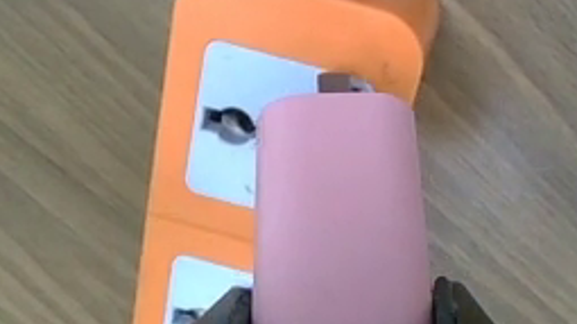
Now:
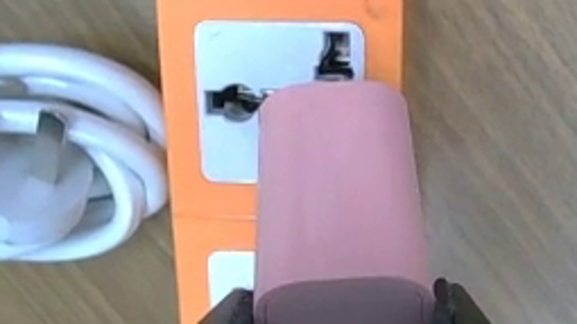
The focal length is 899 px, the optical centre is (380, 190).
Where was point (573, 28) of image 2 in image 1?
out of view
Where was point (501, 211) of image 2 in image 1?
out of view
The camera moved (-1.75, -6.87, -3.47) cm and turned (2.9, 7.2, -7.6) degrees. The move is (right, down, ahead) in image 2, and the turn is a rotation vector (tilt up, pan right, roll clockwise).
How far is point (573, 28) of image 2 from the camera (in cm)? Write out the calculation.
In image 1: out of view, so can't triangulate
Depth by eye ≈ 19.8 cm
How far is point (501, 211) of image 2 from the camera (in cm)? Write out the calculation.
In image 1: out of view, so can't triangulate
Depth by eye ≈ 21.5 cm
